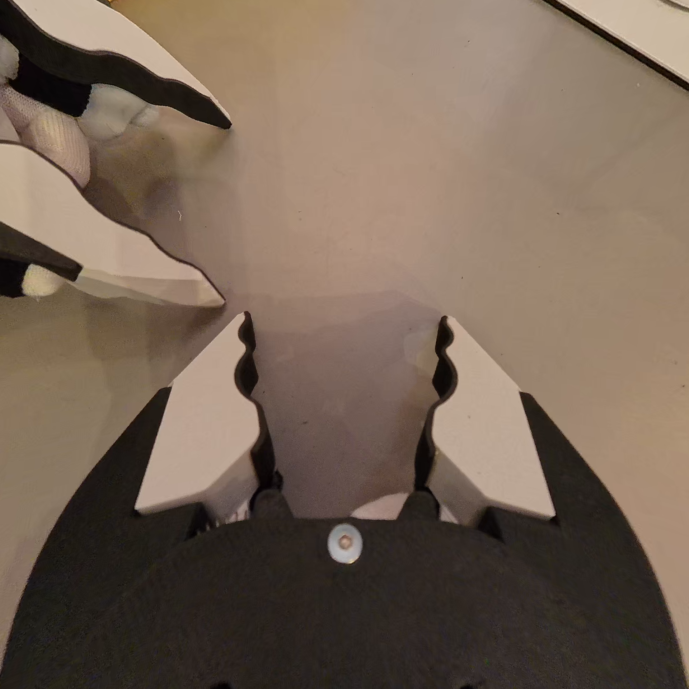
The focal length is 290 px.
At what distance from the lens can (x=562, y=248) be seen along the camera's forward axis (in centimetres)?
15.9

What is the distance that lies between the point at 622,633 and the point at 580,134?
0.770ft

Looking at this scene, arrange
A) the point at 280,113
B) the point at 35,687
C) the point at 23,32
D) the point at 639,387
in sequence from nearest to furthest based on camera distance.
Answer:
the point at 35,687, the point at 23,32, the point at 639,387, the point at 280,113

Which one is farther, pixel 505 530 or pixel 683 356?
pixel 683 356

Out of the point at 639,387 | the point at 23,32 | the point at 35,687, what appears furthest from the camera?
the point at 639,387

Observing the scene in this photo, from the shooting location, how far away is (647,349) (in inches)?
5.81

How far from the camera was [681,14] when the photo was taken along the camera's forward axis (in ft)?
0.605

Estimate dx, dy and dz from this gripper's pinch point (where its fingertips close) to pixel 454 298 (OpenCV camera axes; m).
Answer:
(0.058, -0.010, 0.001)

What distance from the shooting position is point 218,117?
16.2cm

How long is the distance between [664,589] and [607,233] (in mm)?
172

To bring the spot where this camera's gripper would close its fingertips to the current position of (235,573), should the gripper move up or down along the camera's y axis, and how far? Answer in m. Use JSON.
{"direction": "down", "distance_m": 0.051}

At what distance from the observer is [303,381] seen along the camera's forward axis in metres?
0.145

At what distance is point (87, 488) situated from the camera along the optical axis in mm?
61

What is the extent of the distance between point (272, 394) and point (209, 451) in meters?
0.075

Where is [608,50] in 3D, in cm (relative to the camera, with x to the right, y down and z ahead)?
(16.9, -18.7, 18.4)

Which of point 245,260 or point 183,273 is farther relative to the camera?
point 245,260

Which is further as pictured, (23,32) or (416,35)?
(416,35)

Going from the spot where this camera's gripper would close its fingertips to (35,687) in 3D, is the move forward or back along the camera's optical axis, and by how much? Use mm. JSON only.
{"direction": "back", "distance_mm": 114}

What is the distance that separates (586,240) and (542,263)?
30 millimetres

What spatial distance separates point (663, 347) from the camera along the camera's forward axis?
148 mm

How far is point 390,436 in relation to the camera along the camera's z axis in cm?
14.0

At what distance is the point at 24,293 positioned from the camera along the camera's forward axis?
0.110 metres

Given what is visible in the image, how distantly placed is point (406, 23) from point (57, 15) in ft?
0.622

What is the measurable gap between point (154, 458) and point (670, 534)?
0.211m

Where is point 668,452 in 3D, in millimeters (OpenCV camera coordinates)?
(155, 52, 138)

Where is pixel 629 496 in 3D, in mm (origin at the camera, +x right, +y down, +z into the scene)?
(132, 71, 134)

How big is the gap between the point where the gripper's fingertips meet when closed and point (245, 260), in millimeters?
62
